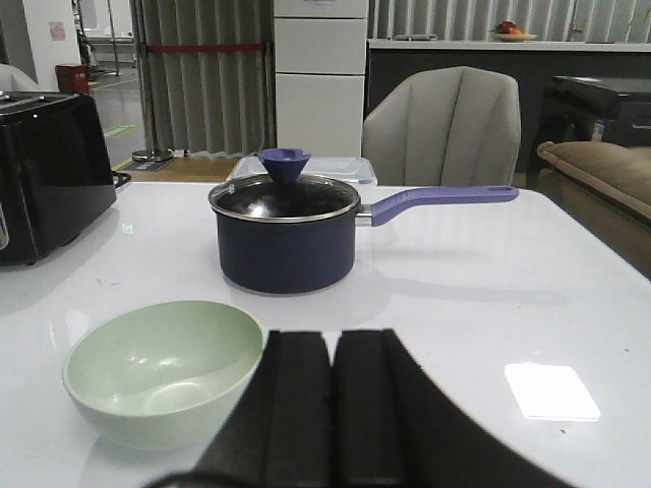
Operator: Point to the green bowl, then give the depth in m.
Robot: [164, 368], 0.432 meters
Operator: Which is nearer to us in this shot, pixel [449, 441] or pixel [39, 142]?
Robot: Pixel [449, 441]
